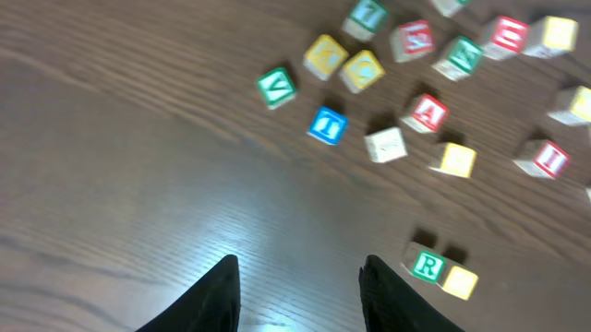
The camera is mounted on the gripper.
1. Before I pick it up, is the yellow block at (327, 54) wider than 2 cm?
yes
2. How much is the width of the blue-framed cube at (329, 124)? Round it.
3 cm
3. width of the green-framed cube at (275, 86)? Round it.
3 cm
